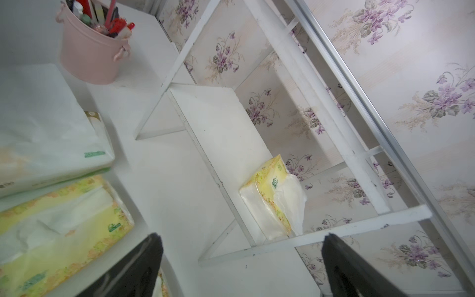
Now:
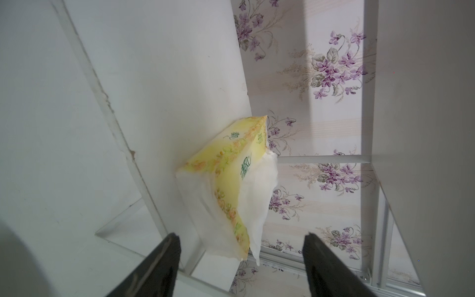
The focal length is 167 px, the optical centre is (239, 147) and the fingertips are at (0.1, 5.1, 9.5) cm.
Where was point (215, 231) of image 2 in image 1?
[266, 218]
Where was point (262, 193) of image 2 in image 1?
[292, 199]
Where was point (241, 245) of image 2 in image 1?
[283, 223]
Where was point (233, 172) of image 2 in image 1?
[266, 183]
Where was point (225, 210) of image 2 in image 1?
[267, 201]
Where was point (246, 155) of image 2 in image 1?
[273, 177]
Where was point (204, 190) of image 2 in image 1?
[254, 193]
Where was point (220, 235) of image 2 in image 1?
[270, 220]
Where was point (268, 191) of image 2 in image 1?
[296, 198]
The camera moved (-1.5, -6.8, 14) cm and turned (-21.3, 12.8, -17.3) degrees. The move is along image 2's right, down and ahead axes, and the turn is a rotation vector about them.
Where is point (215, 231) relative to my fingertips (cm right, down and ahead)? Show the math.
Match in image 1: (266, 218)
Lens distortion: small
With the camera's turn undone = (266, 218) rotated by (21.3, -12.8, 17.3) degrees = (216, 152)
Parallax in y = 152 − 231 = -79 px
Pixels from centre = 152 − 147 = 5 px
Depth = (focal length × move down − pixels from centre × move ahead) ÷ parallax = (167 × (-6.8) − 5 × 14) ÷ (-79) = (-1135.6 − 70) ÷ (-79) = -1205.6 ÷ (-79) = 15.3 cm
Right of the camera ≈ -2.2 cm
Down from the camera ≈ 7.2 cm
From the fingertips = (right, down, depth) − fingertips = (-2.2, 7.2, 15.3) − (0.1, 5.1, 9.5) = (-2.3, 2.1, 5.8) cm
Is that point where the fingertips would close? no
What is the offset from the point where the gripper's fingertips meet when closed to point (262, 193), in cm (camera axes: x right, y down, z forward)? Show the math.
Match in image 1: (292, 199)
Lens distortion: small
With the camera's turn undone = (292, 199) rotated by (21.3, -12.8, 17.3) degrees = (244, 142)
Parallax in y = 142 − 193 = -51 px
Pixels from centre = 142 − 147 = -5 px
Depth = (focal length × move down − pixels from centre × move ahead) ÷ parallax = (167 × (-6.8) − (-5) × 14) ÷ (-51) = (-1135.6 − (-70)) ÷ (-51) = -1065.6 ÷ (-51) = 20.9 cm
Right of the camera ≈ 2.9 cm
Down from the camera ≈ 5.3 cm
From the fingertips = (right, down, depth) − fingertips = (2.9, 5.3, 20.9) − (0.1, 5.1, 9.5) = (2.8, 0.2, 11.4) cm
Is that point where the fingertips would close? no
